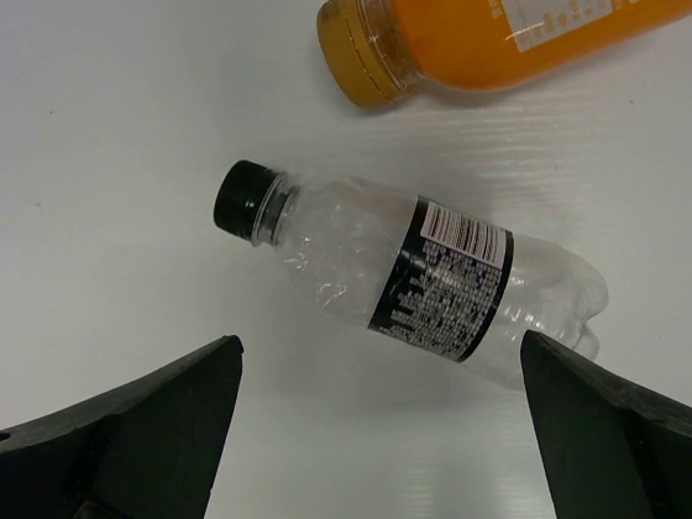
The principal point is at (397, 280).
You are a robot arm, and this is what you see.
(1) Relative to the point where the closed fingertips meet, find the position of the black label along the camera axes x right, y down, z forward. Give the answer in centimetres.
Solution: (1.6, -2.0, 3.1)
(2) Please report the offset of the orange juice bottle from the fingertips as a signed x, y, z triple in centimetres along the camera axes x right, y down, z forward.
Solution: (4.1, -9.5, -0.6)
